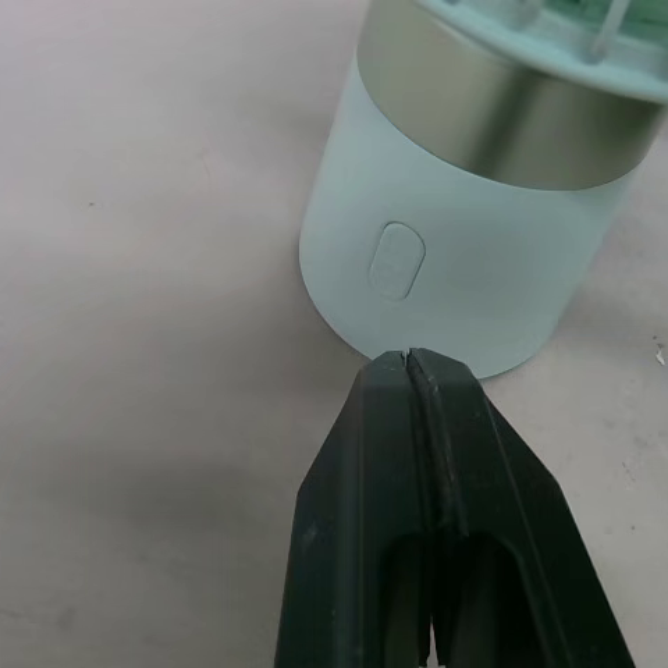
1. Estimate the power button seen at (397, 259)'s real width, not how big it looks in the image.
1 cm
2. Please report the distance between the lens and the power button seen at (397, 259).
12 cm
